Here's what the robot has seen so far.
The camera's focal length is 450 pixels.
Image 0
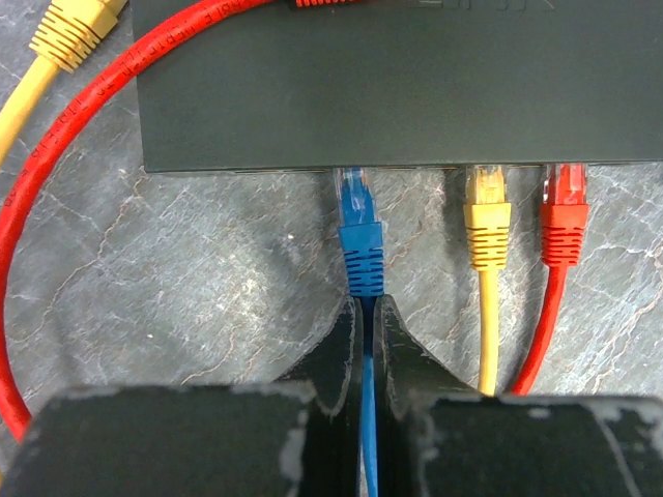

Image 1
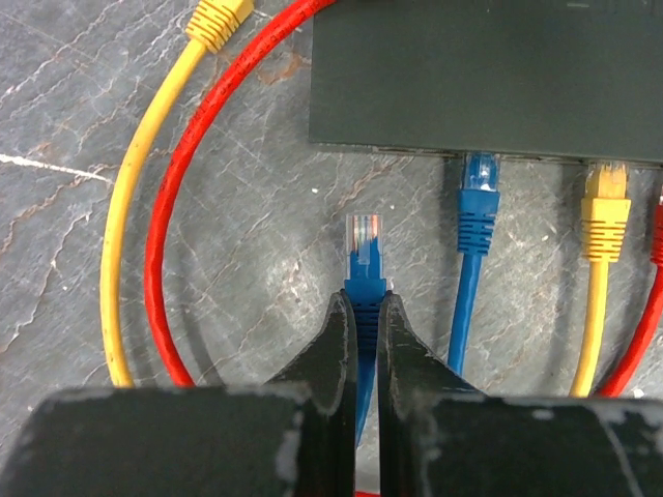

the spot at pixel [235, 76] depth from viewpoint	14.1 cm.
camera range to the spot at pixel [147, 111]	15.5 cm.
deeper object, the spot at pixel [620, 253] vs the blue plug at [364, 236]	The spot at pixel [620, 253].
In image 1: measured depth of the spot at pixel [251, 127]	16.8 cm.
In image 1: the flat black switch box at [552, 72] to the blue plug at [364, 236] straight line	7.8 cm.
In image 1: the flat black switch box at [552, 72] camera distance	13.3 cm.
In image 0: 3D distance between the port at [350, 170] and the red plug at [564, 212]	7.2 cm.
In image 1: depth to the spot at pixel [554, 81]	13.3 cm.
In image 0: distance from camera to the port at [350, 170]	13.2 cm.
